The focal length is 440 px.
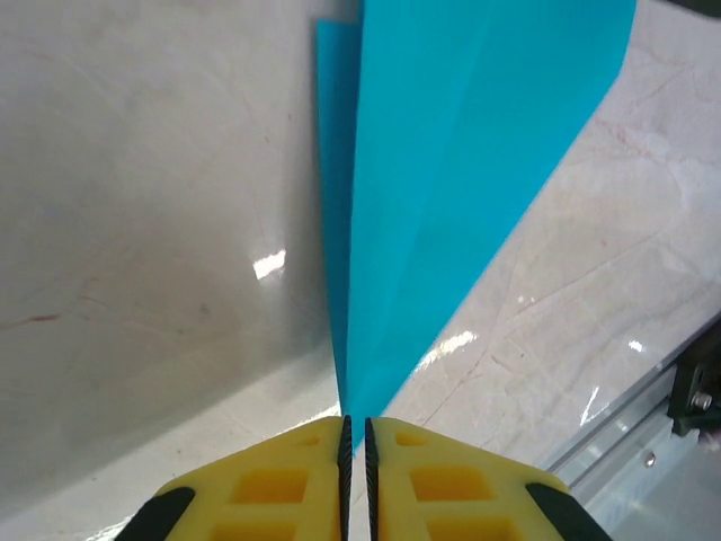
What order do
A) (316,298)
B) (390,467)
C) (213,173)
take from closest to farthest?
(390,467)
(213,173)
(316,298)

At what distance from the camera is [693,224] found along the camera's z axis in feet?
0.728

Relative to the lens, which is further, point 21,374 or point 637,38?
point 637,38

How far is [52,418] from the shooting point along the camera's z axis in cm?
8.4

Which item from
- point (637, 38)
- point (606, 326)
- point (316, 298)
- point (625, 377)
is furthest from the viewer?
point (625, 377)

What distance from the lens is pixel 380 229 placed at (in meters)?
0.110

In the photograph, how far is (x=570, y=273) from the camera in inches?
6.74

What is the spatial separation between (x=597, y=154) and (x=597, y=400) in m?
0.133

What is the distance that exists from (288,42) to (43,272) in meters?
0.062

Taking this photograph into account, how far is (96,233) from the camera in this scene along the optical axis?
0.079 metres

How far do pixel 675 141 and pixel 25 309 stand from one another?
230mm

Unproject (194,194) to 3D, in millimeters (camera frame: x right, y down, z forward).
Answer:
(-31, -15, 86)

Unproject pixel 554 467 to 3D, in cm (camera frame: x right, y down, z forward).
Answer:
(10.1, 9.8, 22.0)

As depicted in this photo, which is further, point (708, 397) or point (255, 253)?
point (708, 397)

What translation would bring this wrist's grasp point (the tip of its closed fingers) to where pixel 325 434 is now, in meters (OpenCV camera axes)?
(-0.006, -0.006, -0.014)

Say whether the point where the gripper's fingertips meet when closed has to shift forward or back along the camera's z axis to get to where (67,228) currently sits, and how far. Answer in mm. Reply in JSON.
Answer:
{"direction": "back", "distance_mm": 17}

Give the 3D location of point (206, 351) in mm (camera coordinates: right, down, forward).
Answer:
(-33, 17, 98)

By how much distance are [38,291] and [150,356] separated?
0.95 inches

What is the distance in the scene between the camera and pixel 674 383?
11.15 inches

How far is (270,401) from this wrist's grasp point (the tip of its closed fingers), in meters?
0.029

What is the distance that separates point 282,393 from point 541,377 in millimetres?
121

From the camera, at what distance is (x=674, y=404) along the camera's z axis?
0.288 meters

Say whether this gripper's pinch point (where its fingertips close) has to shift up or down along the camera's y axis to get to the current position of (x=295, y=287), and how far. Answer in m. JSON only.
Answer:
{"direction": "up", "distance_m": 0.031}

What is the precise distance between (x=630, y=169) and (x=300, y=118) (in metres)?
0.143

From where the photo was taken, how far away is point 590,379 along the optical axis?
212mm

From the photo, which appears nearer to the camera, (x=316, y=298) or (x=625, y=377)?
(x=316, y=298)

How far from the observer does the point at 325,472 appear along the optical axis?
0.066 metres
